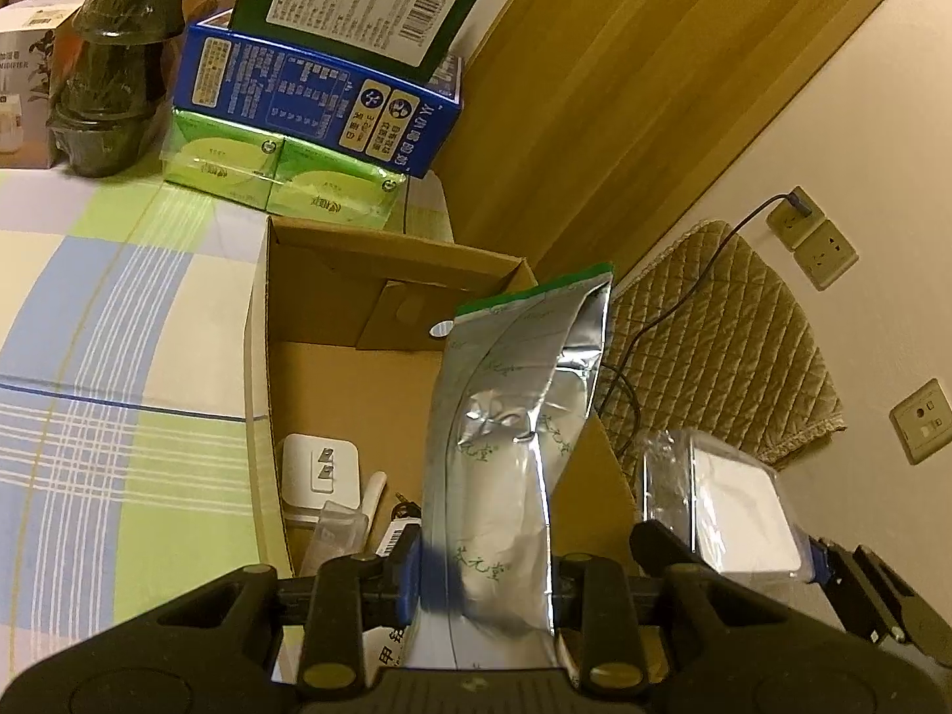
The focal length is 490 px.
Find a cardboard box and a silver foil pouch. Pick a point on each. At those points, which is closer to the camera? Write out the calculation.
Cardboard box: pixel (371, 116), depth: about 38.5 cm
Silver foil pouch: pixel (521, 359), depth: about 13.6 cm
Compare the depths: 13.6 < 38.5
Closer: silver foil pouch
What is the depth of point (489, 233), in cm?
79.6
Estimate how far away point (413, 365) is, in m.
0.450
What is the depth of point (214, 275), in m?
0.393
